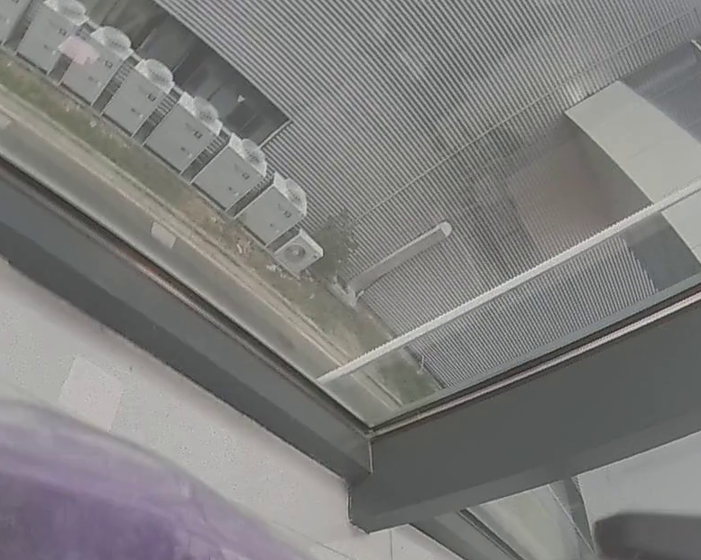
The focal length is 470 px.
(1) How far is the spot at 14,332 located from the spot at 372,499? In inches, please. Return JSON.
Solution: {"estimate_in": 23.0}
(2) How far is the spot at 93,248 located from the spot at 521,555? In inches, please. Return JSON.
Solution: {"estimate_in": 50.1}
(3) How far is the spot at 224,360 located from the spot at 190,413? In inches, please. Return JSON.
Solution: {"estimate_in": 3.2}
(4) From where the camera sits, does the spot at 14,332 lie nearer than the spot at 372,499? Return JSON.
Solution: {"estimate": true}
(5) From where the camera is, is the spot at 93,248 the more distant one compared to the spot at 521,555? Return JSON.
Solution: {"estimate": false}
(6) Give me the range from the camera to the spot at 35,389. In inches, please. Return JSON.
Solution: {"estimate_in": 15.2}
